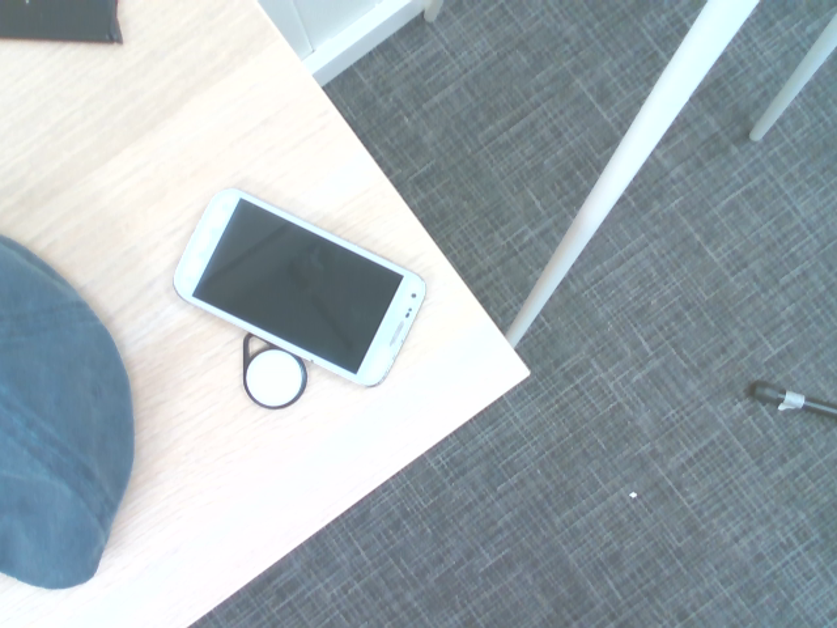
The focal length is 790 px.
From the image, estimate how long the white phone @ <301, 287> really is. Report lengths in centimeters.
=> 12.9 cm
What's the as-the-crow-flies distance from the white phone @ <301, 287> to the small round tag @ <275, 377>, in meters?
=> 0.052 m
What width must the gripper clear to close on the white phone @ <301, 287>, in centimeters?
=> 6.7 cm
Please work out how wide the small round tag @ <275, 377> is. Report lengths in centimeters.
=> 3.7 cm
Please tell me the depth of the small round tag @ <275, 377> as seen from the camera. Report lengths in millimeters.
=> 437 mm
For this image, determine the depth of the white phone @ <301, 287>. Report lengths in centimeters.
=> 43.2 cm
